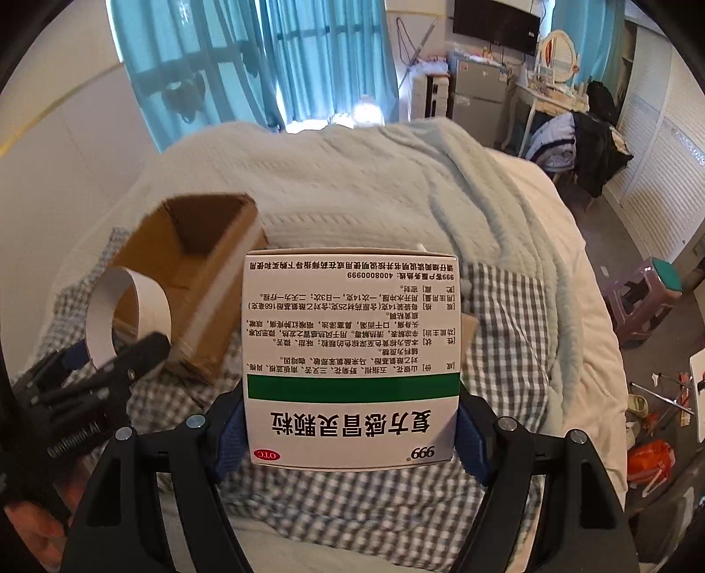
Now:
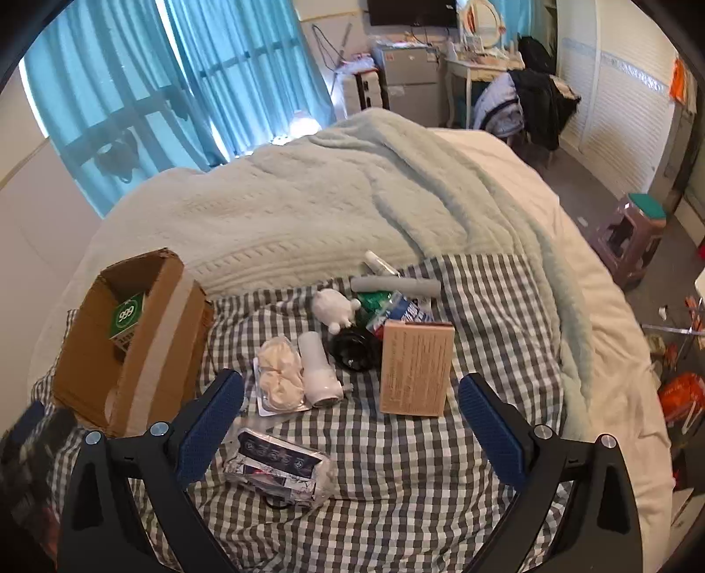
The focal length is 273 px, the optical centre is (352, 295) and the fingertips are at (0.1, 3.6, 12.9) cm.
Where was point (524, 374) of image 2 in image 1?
[519, 375]
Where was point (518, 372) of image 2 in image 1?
[515, 372]
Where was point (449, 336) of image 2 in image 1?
[470, 328]
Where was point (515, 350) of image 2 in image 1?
[517, 354]
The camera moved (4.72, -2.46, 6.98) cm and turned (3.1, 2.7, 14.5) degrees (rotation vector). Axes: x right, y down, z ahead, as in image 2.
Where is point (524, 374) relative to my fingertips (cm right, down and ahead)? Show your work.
In image 1: (519, 375)
Lens distortion: too large to triangulate
Estimated depth ≈ 27.7 cm
Right of the camera ≈ 21.2 cm
Down from the camera ≈ 9.8 cm
Offset = (right, down, depth) - fingertips = (21.2, 9.8, 27.7) - (0.1, 3.6, 12.9) = (21.1, 6.2, 14.8) cm
Between the fingers? no
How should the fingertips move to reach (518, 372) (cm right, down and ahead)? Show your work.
In image 1: (515, 372)
Lens distortion: too large to triangulate
Estimated depth ≈ 28.1 cm
Right of the camera ≈ 20.5 cm
Down from the camera ≈ 9.5 cm
Offset = (right, down, depth) - fingertips = (20.5, 9.5, 28.1) - (0.1, 3.6, 12.9) = (20.4, 5.9, 15.2) cm
Between the fingers? no
